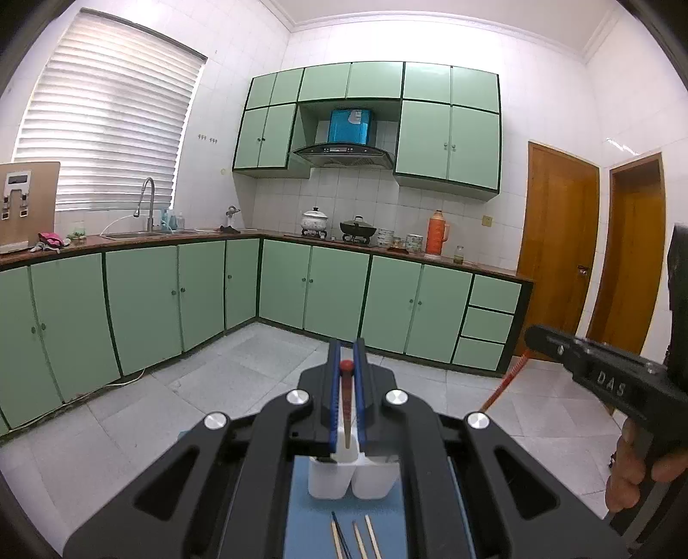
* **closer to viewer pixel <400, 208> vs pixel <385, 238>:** Pixel <385, 238>.
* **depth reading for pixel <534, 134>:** 5.6 feet.
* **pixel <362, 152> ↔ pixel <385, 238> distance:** 2.2 feet.
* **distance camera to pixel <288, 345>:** 6.4 feet.
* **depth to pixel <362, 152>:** 6.0 feet.
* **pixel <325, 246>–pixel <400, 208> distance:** 2.6 feet.
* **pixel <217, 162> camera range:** 6.7 feet.
